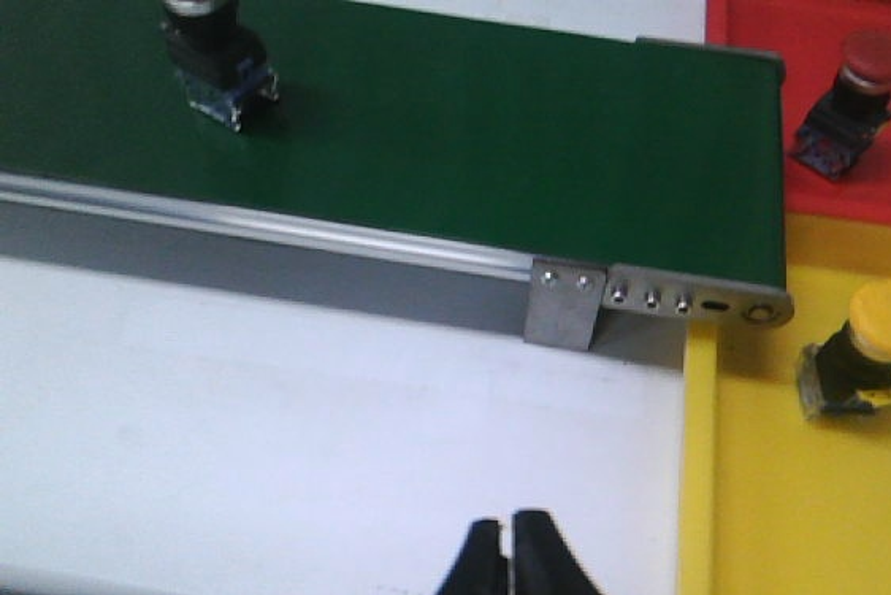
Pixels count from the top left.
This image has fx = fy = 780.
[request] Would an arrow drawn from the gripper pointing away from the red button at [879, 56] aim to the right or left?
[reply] left
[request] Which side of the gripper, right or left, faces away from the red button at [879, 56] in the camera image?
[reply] left
